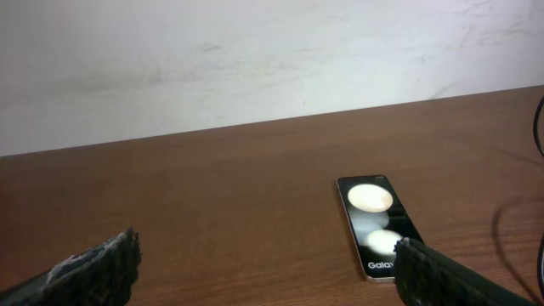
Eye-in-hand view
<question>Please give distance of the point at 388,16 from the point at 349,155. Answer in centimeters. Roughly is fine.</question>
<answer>Somewhere around 30 cm.</answer>
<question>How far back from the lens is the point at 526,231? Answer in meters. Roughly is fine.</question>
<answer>About 0.30 m.</answer>
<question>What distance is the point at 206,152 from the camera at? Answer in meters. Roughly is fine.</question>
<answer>Looks like 0.53 m.</answer>
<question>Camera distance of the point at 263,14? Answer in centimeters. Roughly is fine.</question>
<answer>Looks like 52 cm.</answer>
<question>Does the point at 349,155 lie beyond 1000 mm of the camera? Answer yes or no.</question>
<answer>No.</answer>
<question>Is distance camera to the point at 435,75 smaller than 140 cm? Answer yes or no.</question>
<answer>Yes.</answer>
